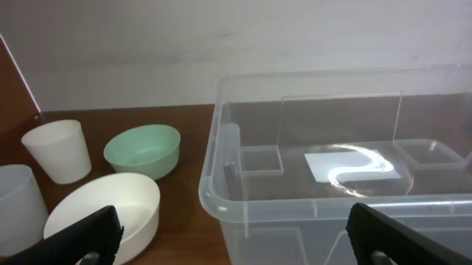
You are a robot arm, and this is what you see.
Is the mint green bowl at pixel (141, 151) closer to the image's left edge than to its right edge?
=> Yes.
To slide the white bowl at pixel (127, 191) to the horizontal centre of the photo, which way should it move, left or right?
=> Right.
